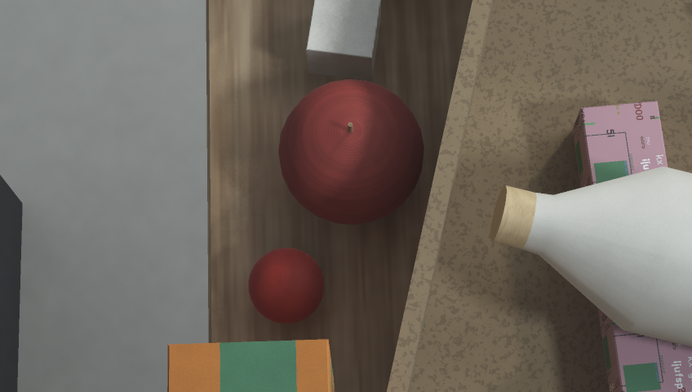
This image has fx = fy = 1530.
Estimate depth: the cube at column 343, row 37. [centimetres] A rough figure will do. 88 cm
Looking at the picture, what's the actual width of the ball, in centimetres? A rough figure will do. 4 cm
I want to know how far the ball is from the camera. [centimetres] A rough figure will do. 84 cm
